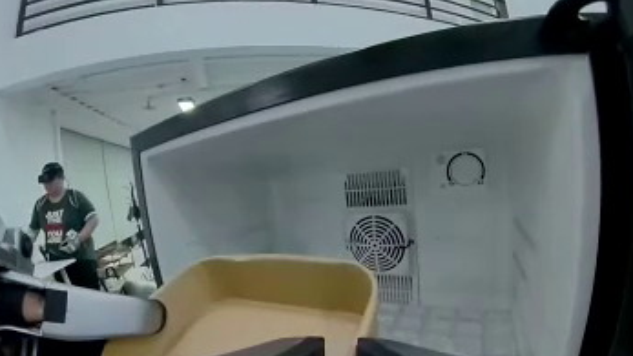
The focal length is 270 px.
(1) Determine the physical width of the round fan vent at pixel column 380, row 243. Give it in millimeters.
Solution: Approx. 82 millimeters.
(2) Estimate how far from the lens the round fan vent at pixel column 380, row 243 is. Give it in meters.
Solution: Approx. 0.366 meters.
